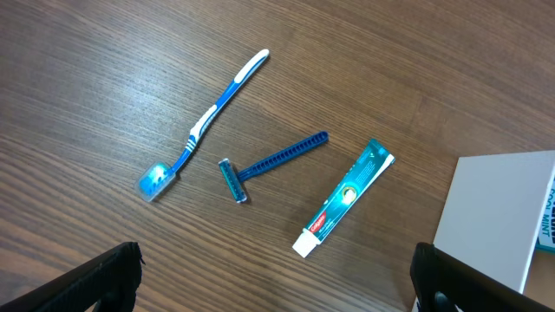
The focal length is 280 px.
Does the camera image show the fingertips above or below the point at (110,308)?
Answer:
Above
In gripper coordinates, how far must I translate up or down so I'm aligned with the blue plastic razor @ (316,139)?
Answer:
Down: 0.038 meters
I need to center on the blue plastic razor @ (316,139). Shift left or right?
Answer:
Right
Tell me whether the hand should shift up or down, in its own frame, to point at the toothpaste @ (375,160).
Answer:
Down
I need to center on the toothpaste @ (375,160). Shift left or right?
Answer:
Right
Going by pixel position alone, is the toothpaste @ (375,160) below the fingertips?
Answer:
No
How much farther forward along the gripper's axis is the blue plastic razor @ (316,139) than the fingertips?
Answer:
0.196 meters
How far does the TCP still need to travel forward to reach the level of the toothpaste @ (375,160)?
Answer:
0.194 meters
